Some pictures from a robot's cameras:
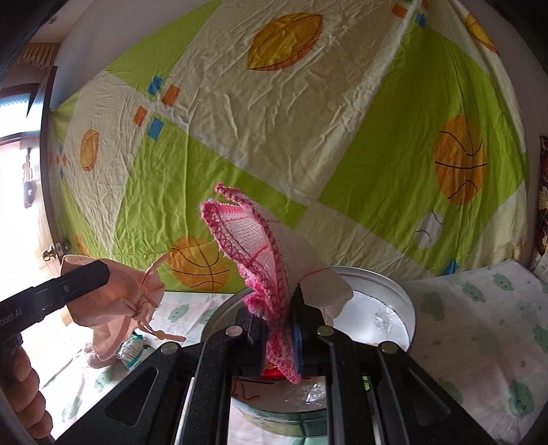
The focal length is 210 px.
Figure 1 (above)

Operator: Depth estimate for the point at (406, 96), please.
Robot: roughly 23.6 centimeters
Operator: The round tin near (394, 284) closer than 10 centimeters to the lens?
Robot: no
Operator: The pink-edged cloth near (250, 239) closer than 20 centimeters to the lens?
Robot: yes
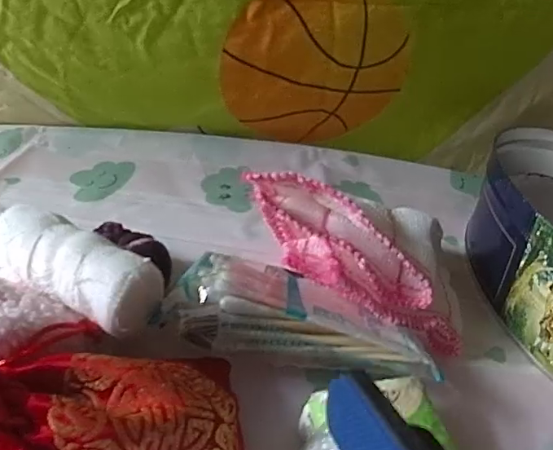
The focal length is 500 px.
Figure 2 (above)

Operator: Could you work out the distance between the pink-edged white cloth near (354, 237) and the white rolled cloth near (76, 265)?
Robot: roughly 12.0 centimeters
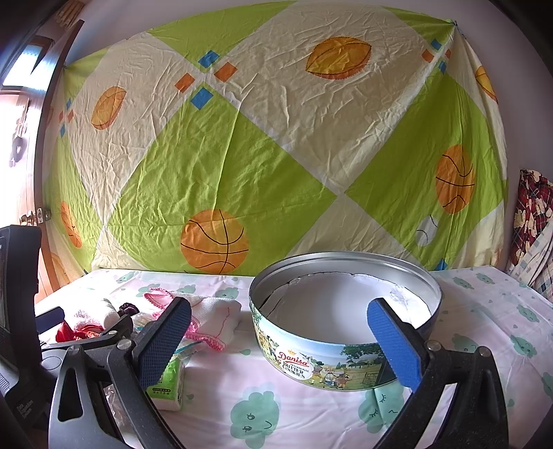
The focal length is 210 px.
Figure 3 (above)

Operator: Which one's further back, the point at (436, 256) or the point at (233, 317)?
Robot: the point at (436, 256)
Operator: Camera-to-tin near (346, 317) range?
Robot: roughly 29.0 centimeters
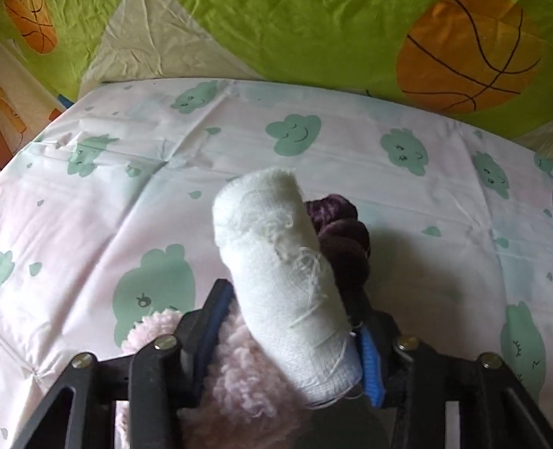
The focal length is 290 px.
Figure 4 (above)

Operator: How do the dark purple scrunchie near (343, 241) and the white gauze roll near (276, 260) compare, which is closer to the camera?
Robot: the white gauze roll
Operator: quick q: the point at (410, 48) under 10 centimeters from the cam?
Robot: no
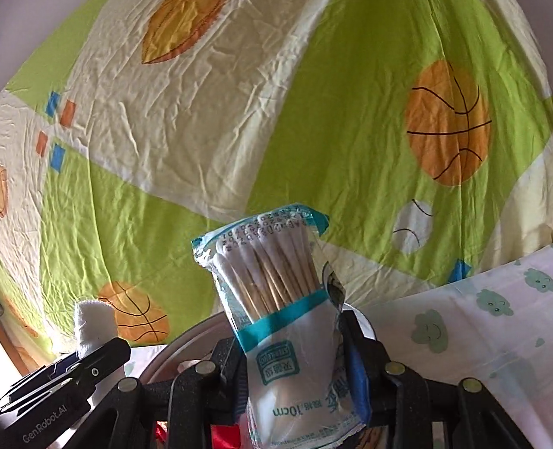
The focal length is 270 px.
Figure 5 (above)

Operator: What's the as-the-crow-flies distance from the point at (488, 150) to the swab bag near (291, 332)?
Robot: roughly 35.2 centimeters
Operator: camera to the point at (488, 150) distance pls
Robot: roughly 25.9 centimeters
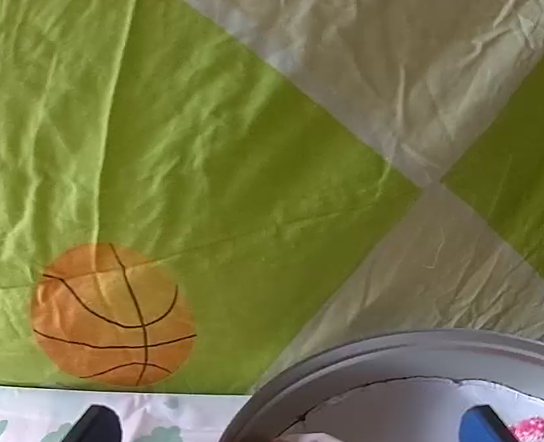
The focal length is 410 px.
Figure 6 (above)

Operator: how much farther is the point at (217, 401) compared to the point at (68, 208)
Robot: roughly 5.5 centimeters
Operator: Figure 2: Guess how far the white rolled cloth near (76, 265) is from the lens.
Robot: roughly 17.9 centimeters
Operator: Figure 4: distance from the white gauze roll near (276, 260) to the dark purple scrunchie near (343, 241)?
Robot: roughly 4.6 centimeters
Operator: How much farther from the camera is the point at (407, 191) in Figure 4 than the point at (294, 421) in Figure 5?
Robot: 11.6 centimeters
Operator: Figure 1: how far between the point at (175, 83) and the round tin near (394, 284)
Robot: roughly 50.3 centimeters
